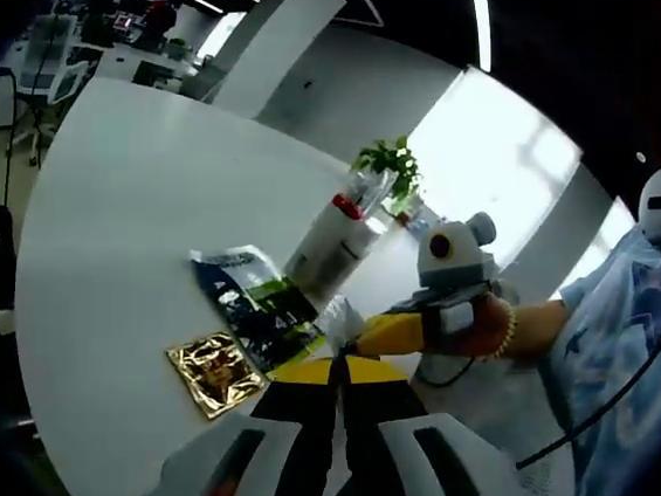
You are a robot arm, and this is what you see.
Q1. distance from camera to the small square gold foil packet located at 214,367? No need to be exact. Write numbers in words.
A1. seventeen centimetres

Q2. Report the depth value at point 219,164. No need to be exact. Write numbers in words.
A2. forty-seven centimetres

Q3. Compute the depth of point 162,195 in camera coordinates. No need to be exact. Write numbers in words.
A3. twenty-eight centimetres

Q4. Tell me the distance from the camera to point 404,180. No need to be exact. Write numbers in words.
A4. one hundred twenty-seven centimetres

Q5. Estimate the distance from the camera to point 205,333. No need to be exact. Write numbers in words.
A5. nineteen centimetres

